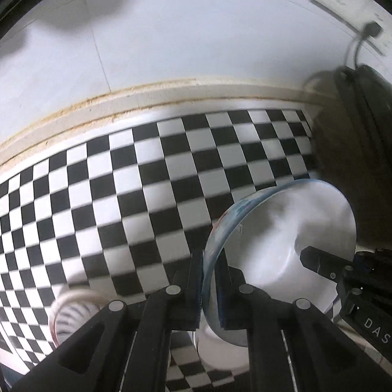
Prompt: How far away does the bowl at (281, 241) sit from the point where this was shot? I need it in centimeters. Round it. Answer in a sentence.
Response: The distance between the lens and the bowl at (281, 241) is 14 cm.

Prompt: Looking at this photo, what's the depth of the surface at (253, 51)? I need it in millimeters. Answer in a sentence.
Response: In this image, the depth of the surface at (253, 51) is roughly 216 mm.

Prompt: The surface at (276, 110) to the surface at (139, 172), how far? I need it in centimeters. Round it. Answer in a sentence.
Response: In the real scene, the surface at (276, 110) and the surface at (139, 172) are separated by 31 cm, point to point.

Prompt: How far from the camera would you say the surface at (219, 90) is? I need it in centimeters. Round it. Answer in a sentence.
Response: The range from the camera to the surface at (219, 90) is 30 cm.

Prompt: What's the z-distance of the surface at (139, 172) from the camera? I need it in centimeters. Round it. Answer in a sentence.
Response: The surface at (139, 172) appears at a camera distance of 28 cm.

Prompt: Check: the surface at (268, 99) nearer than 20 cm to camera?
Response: No.

